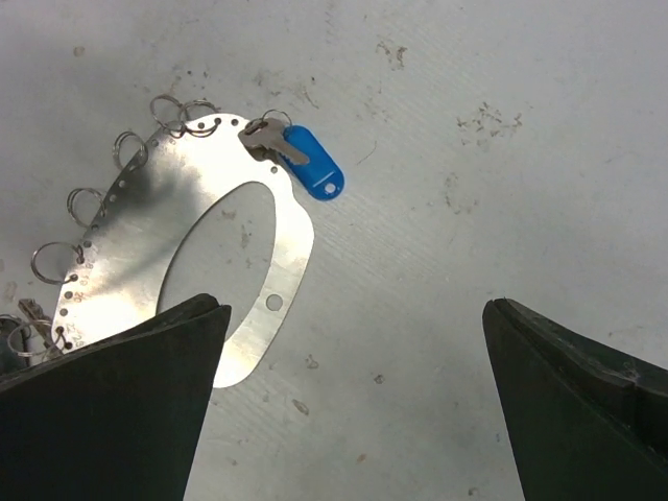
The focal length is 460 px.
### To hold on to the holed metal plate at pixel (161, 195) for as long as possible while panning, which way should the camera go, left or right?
Left

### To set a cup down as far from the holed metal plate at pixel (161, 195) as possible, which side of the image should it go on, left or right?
Right

